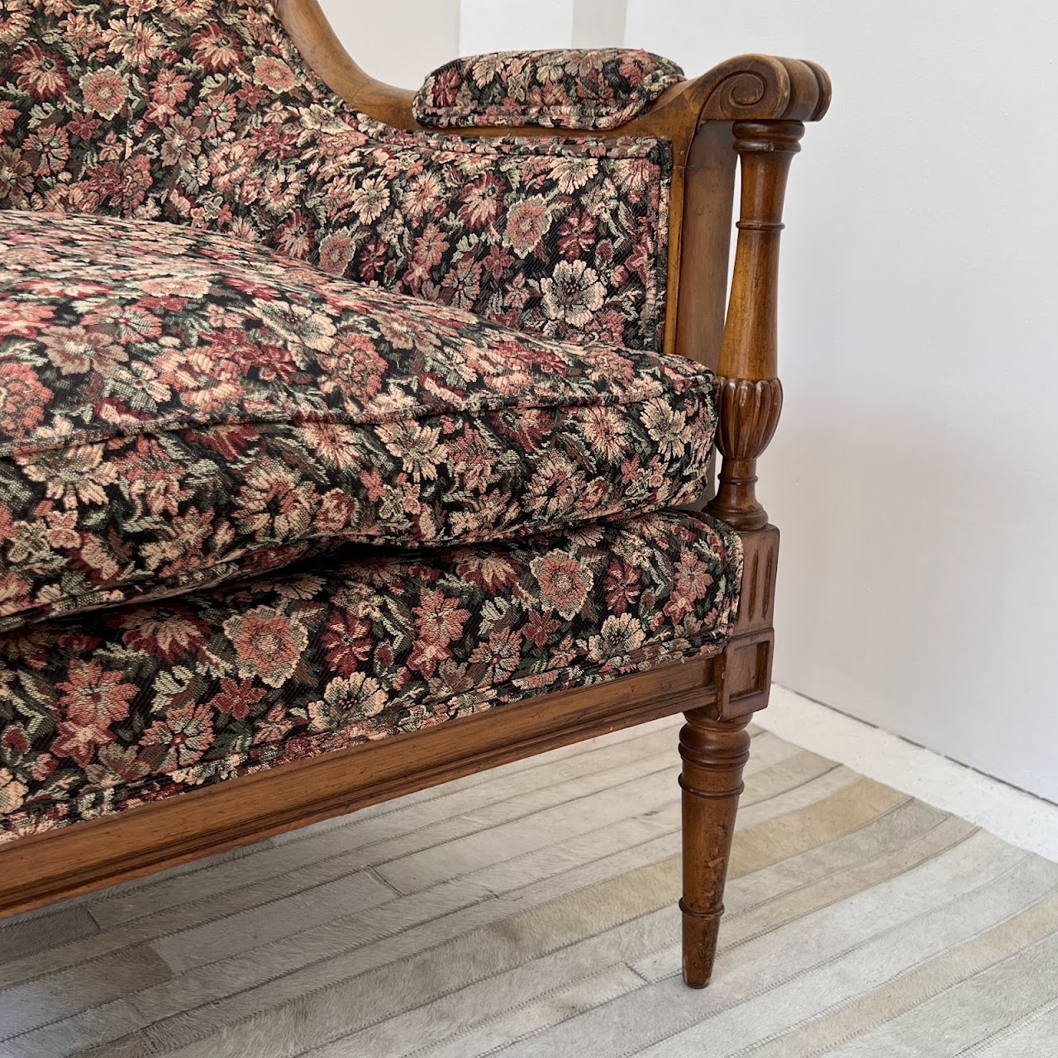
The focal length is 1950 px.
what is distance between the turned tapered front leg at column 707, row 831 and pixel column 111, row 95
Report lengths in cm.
67.7 centimeters
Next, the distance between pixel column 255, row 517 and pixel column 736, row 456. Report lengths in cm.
35.1 centimeters
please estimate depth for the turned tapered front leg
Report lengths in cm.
127.4 centimeters
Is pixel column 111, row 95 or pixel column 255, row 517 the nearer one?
pixel column 255, row 517
